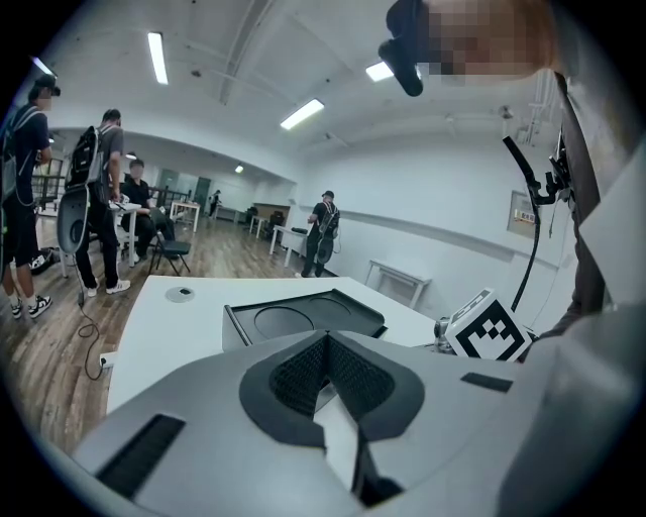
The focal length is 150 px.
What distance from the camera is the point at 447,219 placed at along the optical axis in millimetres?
1759

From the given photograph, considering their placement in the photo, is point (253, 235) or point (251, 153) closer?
point (251, 153)

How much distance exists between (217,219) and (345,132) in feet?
17.75

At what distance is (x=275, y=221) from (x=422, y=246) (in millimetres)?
4056

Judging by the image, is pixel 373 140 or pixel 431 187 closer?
pixel 431 187

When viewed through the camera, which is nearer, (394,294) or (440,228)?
(440,228)

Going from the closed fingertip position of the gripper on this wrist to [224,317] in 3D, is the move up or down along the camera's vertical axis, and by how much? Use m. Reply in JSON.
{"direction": "down", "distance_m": 0.028}

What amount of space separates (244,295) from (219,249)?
3.04m

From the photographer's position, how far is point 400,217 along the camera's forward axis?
2277mm

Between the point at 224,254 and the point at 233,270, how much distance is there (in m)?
0.68

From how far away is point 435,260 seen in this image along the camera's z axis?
193.1 cm

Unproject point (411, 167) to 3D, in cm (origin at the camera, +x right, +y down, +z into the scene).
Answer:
(141.5, -146.6, 211.7)

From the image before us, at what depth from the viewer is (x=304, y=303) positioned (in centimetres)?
26.5

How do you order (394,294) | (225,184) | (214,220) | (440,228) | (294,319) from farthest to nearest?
(214,220), (225,184), (394,294), (440,228), (294,319)

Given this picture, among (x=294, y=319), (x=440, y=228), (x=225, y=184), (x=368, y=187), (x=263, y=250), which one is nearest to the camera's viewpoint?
(x=294, y=319)

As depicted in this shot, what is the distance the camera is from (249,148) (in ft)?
10.27

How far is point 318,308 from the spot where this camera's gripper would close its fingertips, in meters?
0.16

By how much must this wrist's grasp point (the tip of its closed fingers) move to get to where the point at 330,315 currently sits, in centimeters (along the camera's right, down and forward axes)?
(0.1, 5.0, 14.4)

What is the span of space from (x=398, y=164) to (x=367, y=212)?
1.03 meters

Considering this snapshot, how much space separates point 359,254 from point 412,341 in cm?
259.6

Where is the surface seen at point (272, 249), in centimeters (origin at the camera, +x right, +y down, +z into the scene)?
(-129.7, -15.1, 361.6)

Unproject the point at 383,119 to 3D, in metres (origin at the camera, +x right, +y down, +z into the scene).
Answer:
(1.009, -2.387, 2.050)

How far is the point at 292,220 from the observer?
14.899 feet

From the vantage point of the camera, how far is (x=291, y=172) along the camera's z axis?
402.4cm

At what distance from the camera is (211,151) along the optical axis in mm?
2640

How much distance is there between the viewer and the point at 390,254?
2450 millimetres

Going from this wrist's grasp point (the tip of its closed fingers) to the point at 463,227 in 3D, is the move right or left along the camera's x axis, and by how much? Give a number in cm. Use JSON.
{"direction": "right", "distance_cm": 182.5}
